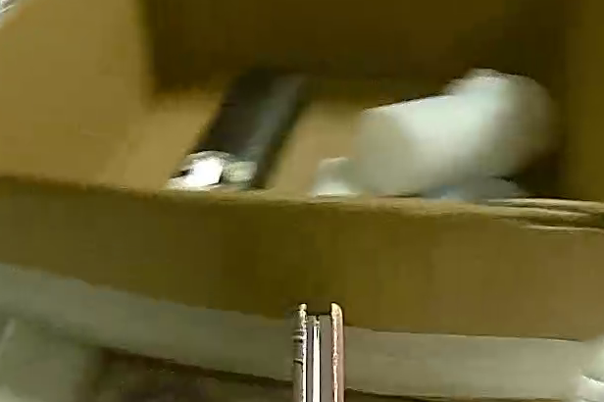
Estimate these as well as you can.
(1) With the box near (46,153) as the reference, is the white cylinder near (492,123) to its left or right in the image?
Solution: right
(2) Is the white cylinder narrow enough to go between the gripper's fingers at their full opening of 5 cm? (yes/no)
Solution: yes
